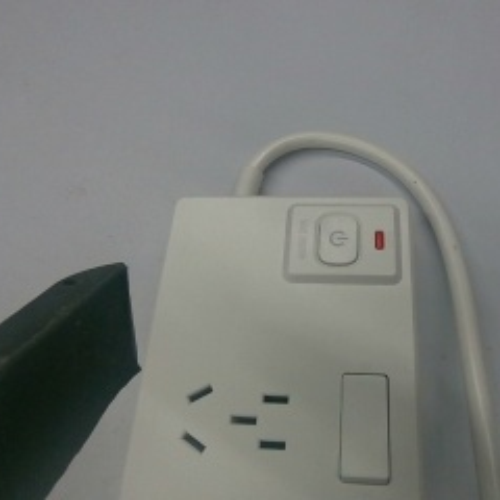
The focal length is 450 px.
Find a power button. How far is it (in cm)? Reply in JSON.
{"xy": [338, 242], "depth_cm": 15.0}
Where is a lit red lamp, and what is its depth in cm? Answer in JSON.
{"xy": [380, 240], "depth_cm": 14.9}
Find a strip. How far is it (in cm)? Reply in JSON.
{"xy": [286, 365], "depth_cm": 13.7}
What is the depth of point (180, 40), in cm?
23.3
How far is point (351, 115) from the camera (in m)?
0.204
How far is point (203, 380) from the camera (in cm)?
13.9
